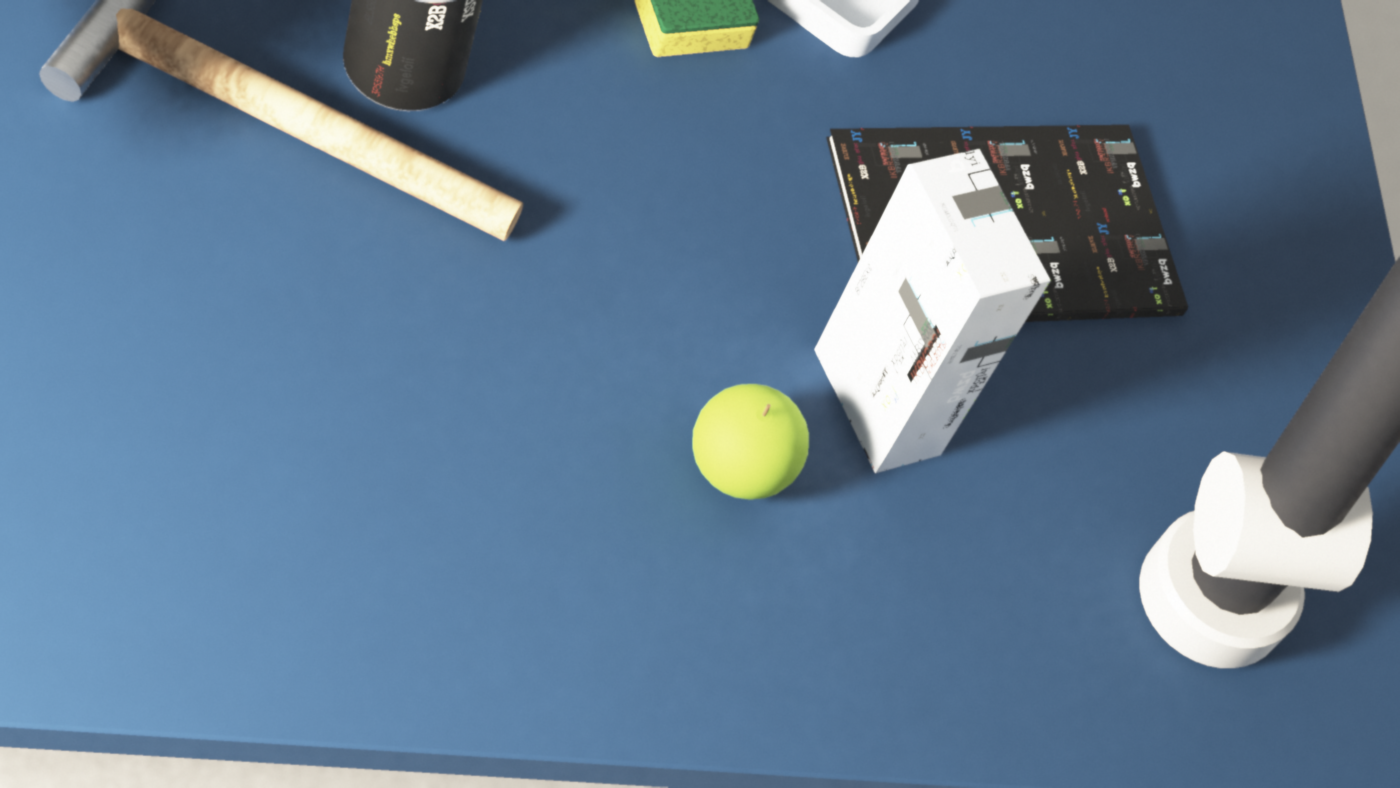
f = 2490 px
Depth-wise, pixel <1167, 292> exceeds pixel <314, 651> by 0.24 metres.
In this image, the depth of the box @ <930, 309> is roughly 1.32 metres.
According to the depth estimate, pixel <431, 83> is 1.46 metres from the camera.
